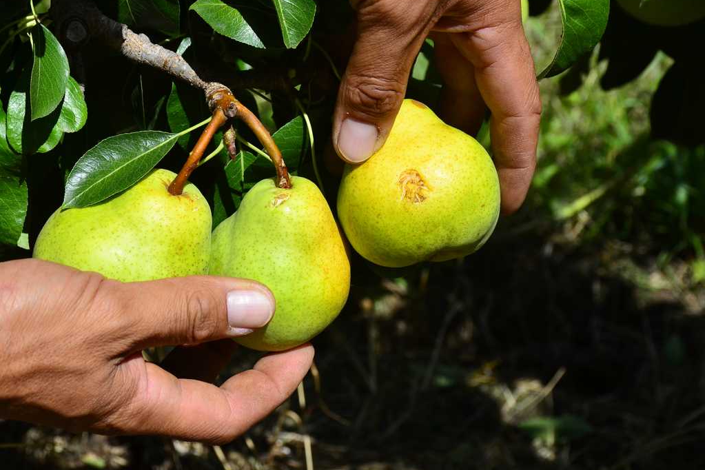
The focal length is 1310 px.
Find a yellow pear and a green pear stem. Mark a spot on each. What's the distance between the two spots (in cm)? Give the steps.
Yellow pear: pixel (287, 259), depth ≈ 52.6 cm
Green pear stem: pixel (197, 151), depth ≈ 51.3 cm
Offset across the image ≈ 5.5 cm
Depth offset = 52.6 - 51.3 = 1.3 cm
Distance = √(offset across the image² + depth offset²) = √(5.5² + 1.3²) = 5.7 cm
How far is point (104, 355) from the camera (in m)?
0.502
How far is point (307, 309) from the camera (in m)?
0.526
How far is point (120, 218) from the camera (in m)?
0.514
